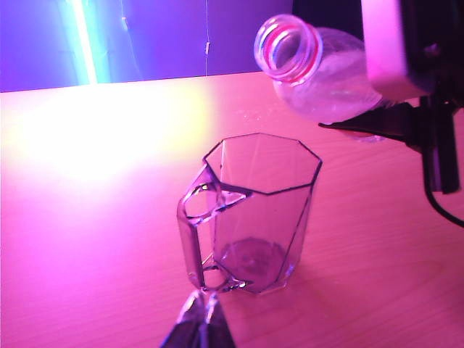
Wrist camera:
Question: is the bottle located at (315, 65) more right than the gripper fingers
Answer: Yes.

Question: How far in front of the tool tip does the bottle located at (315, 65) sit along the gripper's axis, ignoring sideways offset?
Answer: Roughly 132mm.

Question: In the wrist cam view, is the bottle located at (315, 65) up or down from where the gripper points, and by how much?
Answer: Offset is 42mm up.

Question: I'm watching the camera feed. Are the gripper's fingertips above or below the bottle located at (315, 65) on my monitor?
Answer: The gripper's fingertips appear below the bottle located at (315, 65) in the picture.

